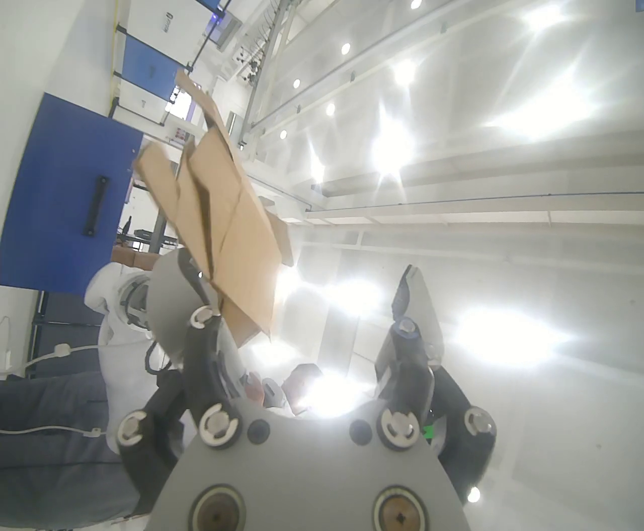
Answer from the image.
1. How far away does pixel (559, 378) sit from the point where this was shot?
315 centimeters
2. Along the viewing direction, how far away is pixel (501, 326)?
393 centimeters
3. pixel (481, 291) vs pixel (66, 465), which is further away
pixel (481, 291)
4. Out of pixel (538, 86) and pixel (340, 72), which is closer in?
pixel (538, 86)
5. From the camera, how far is pixel (525, 496)?
296 centimeters
